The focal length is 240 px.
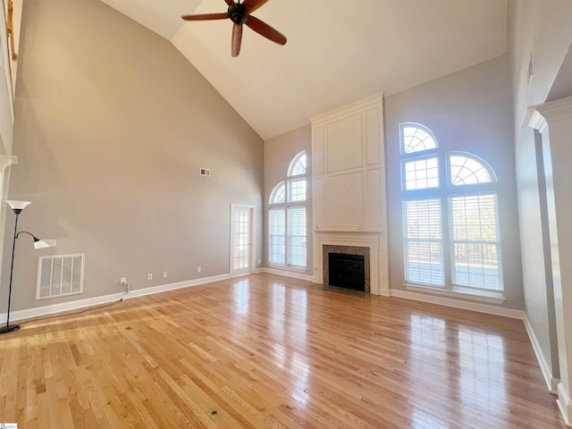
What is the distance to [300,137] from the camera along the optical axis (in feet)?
22.5

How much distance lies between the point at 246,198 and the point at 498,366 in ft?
20.3

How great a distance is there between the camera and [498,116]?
3926 millimetres

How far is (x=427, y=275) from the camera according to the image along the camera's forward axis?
15.1 ft

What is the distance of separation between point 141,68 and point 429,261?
725cm

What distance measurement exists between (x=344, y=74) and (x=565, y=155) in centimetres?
416

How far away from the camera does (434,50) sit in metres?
4.17

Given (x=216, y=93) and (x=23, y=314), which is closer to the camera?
(x=23, y=314)

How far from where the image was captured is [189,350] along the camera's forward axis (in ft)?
9.17

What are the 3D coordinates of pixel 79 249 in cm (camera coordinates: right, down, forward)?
(-377, 64, 434)

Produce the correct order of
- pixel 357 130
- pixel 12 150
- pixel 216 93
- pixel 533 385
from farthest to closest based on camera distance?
1. pixel 216 93
2. pixel 357 130
3. pixel 12 150
4. pixel 533 385

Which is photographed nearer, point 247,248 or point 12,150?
point 12,150

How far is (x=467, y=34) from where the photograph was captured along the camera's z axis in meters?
3.82

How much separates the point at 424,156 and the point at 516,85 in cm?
159

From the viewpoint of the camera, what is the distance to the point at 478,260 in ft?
13.5

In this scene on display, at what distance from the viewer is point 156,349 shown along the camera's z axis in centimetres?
284

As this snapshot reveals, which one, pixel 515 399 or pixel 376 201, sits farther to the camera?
pixel 376 201

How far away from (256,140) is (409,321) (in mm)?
6313

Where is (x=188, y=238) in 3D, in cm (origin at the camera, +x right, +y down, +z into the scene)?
(-239, 58, 584)

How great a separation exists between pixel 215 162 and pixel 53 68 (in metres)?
3.37

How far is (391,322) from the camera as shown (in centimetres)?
362

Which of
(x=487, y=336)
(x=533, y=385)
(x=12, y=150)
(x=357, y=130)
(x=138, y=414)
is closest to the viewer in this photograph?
(x=138, y=414)

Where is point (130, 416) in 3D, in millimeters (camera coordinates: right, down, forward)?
(-1184, 1531, 1812)
